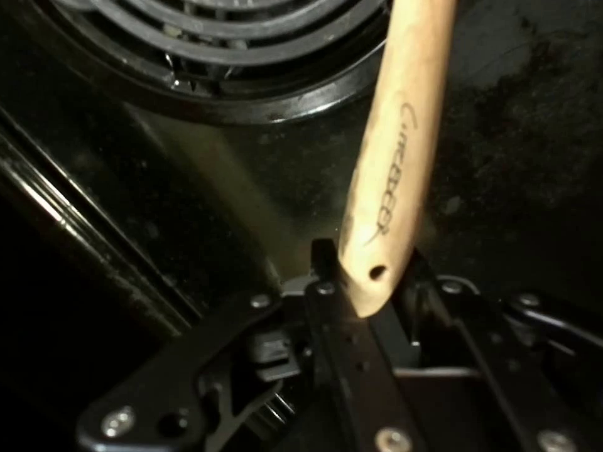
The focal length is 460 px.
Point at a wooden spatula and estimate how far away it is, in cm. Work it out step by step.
Location: (398, 157)
Endpoints: (360, 148), (432, 164)
Size in pixels = sqrt((432 - 360)^2 + (164 - 148)^2) = 74 px
True size ≈ 2.2 cm
Depth = focal length * true size / size in pixels = 460 * 2.2 / 74 = 13.7 cm
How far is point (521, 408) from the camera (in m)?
0.076
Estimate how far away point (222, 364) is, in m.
0.099
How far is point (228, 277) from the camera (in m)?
0.286
